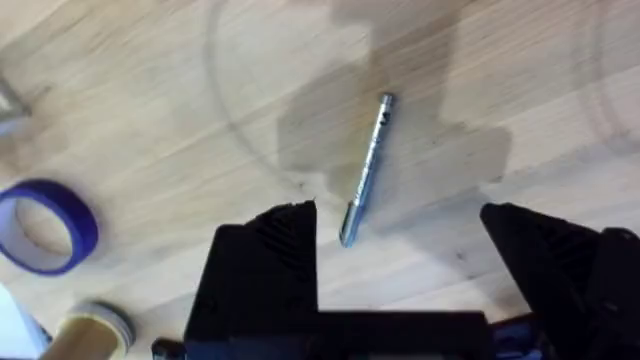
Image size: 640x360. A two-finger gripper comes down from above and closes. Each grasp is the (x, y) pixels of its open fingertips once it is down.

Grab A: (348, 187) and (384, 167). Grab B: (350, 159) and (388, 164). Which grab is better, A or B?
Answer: B

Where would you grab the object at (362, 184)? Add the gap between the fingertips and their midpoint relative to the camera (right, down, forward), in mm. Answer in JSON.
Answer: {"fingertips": [[348, 169], [385, 179]], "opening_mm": 33, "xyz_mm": [43, -8, 313]}

